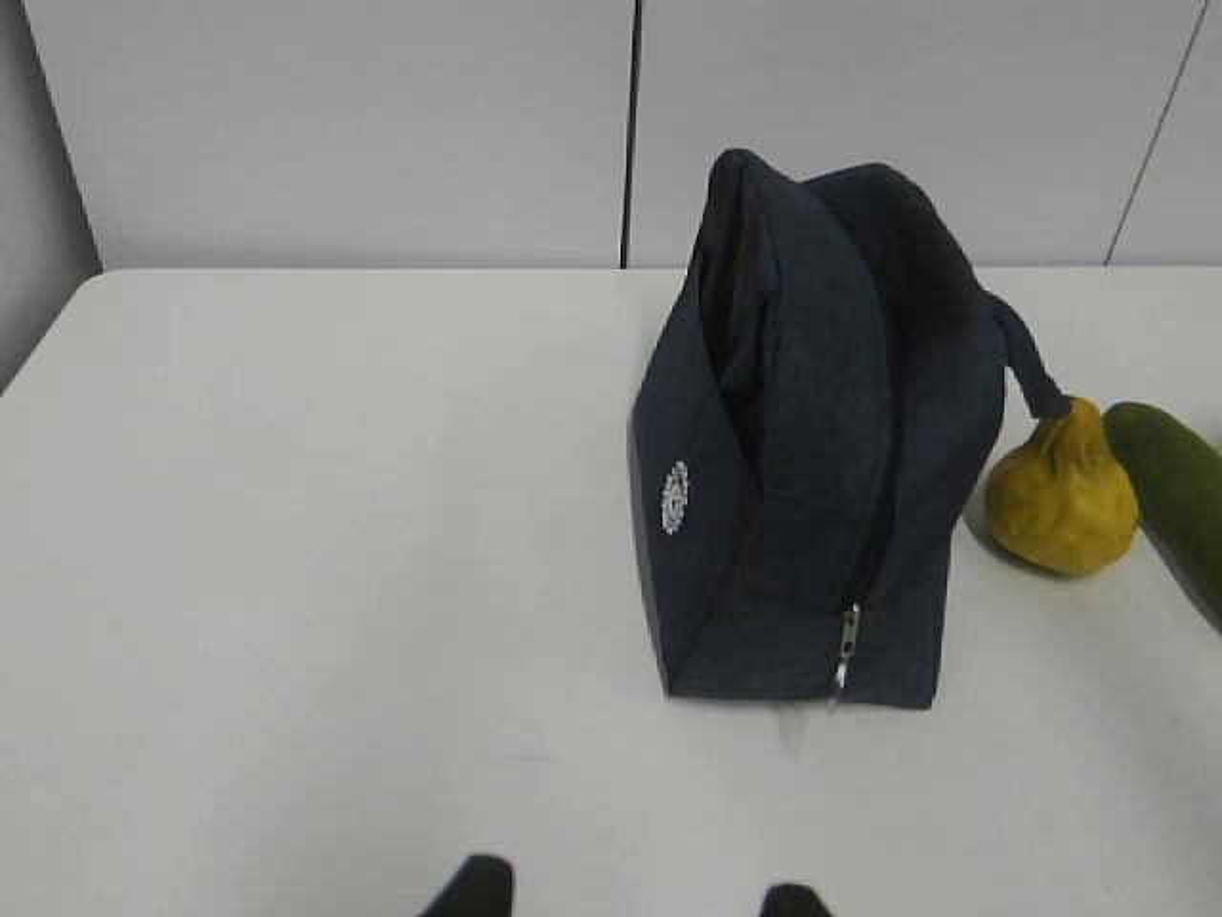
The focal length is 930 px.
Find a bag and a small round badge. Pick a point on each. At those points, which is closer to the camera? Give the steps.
Bag: pixel (816, 415), depth: about 30.7 cm
Small round badge: pixel (676, 488), depth: about 37.9 cm
Comparison: 30.7 < 37.9
Closer: bag
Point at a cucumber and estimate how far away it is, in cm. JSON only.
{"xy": [1173, 467], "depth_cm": 45.6}
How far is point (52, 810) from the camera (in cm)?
33.4
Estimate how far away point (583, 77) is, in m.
0.542
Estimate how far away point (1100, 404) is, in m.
0.544
